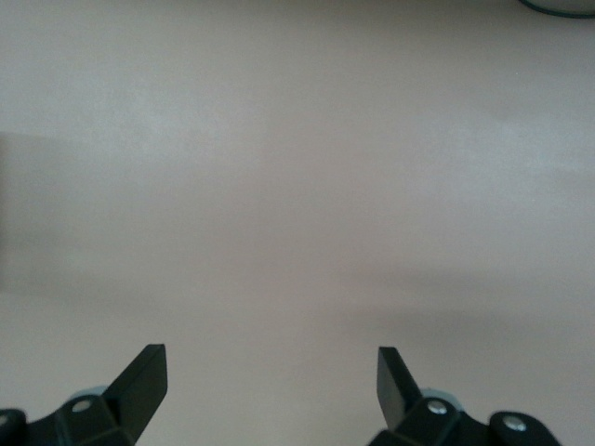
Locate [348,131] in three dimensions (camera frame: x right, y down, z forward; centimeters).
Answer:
(7.3, -14.2, 54.7)

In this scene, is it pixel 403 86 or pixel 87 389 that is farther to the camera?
pixel 87 389

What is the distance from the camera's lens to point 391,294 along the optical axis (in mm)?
576

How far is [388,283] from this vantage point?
0.57 m

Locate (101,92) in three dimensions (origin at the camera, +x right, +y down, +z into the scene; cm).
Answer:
(-30.1, -20.1, 54.1)

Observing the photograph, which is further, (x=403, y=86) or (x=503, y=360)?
(x=503, y=360)

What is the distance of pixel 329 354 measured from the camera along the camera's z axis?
58.8 centimetres

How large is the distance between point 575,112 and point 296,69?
0.43 meters

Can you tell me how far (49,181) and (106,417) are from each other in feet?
1.89

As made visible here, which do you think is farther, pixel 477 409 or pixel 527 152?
pixel 477 409

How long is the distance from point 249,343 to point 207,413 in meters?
0.14

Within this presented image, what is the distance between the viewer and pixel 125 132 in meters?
0.55

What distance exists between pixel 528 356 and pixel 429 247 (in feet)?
0.82

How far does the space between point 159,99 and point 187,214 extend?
0.584ft

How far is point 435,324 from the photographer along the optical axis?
58.2 cm

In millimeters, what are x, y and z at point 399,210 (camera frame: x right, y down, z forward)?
(155, -22, 561)

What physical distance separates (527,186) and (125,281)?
25.67 inches

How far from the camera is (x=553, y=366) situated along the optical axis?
23.20 inches

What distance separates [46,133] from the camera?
1.799 feet

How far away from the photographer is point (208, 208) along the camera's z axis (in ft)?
1.84

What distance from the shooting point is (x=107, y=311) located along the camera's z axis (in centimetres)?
58.1
